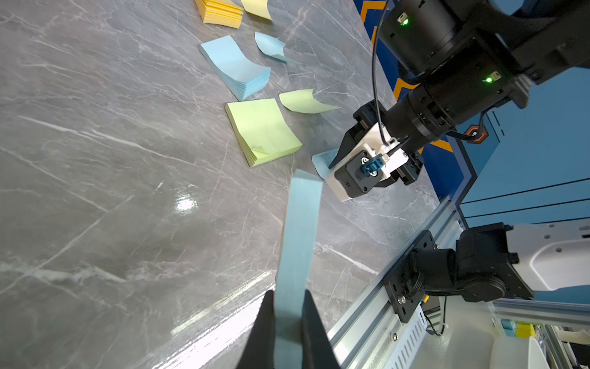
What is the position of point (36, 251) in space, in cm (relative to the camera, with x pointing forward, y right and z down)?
(14.3, -17.5, 4.3)

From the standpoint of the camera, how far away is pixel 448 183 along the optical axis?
2.039 feet

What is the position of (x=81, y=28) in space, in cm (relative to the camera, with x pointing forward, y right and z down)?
(19.0, -19.6, -13.4)

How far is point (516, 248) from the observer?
286mm

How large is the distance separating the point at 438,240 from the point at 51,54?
66.8 cm

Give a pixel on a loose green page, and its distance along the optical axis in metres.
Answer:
(304, 101), 0.353 metres

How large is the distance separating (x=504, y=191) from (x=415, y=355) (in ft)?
1.42

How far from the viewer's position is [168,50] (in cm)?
23.5

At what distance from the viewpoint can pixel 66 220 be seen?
15.5cm

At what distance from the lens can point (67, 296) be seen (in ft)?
0.48

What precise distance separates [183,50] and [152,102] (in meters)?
0.08

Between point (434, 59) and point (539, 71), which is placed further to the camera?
point (434, 59)

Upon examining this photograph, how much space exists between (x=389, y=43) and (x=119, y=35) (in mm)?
267

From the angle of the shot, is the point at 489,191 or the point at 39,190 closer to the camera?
the point at 39,190

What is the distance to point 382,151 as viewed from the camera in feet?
0.81

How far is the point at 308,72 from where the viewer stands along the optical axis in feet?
1.26

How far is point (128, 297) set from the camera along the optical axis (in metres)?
0.17
